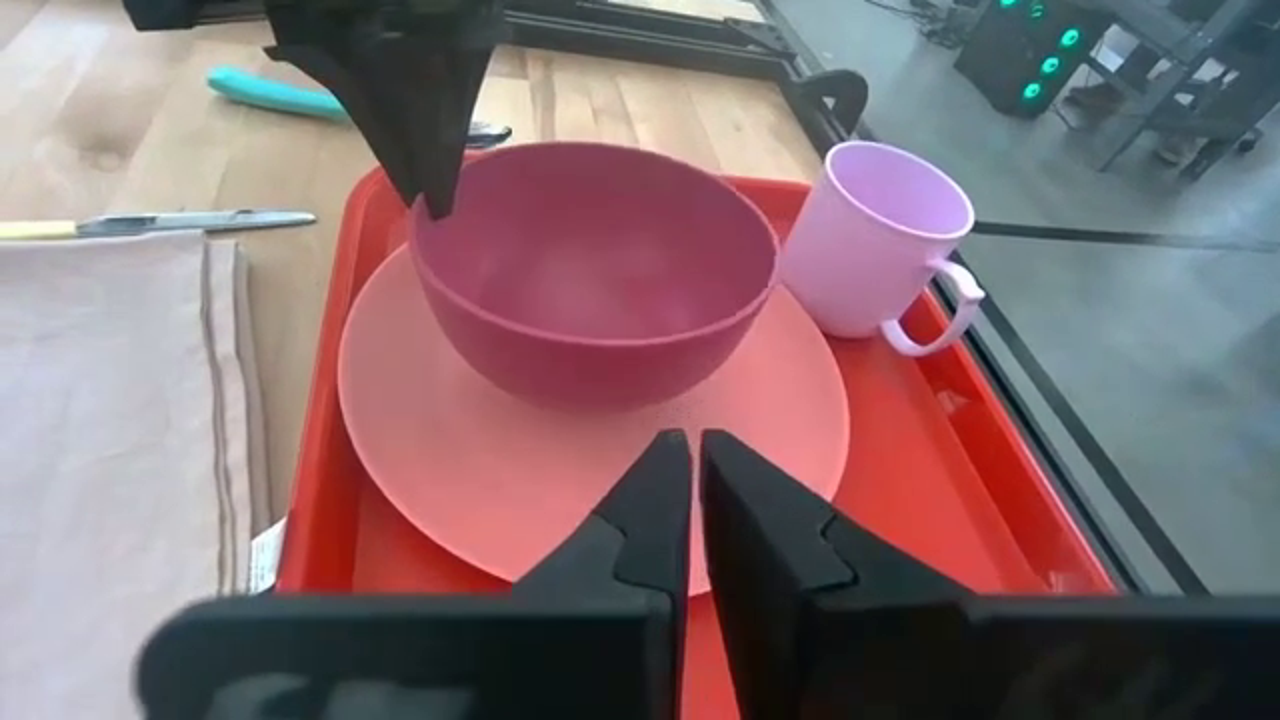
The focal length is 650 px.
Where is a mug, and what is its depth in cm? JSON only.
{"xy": [883, 227], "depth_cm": 33.0}
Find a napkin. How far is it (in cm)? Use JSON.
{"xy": [131, 429], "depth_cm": 26.0}
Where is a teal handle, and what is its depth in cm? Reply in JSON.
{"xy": [255, 91], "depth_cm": 41.7}
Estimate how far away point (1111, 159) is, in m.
2.941
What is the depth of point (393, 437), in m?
0.273
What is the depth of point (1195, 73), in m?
2.622
